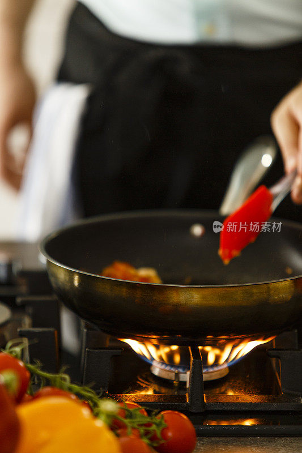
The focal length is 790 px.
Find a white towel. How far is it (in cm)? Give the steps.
Position in the image: (51, 163)
Endpoints: (37, 240), (67, 83)
Span in the image = √((67 − 37)² + (240 − 83)²) = 160 px
True span ≈ 37.0 cm
Distance from the camera = focal length × true span / span in the image = 790 × 37.0 / 160 = 182.7 cm
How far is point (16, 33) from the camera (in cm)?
177.5
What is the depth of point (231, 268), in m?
1.492
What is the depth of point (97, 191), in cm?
185.5
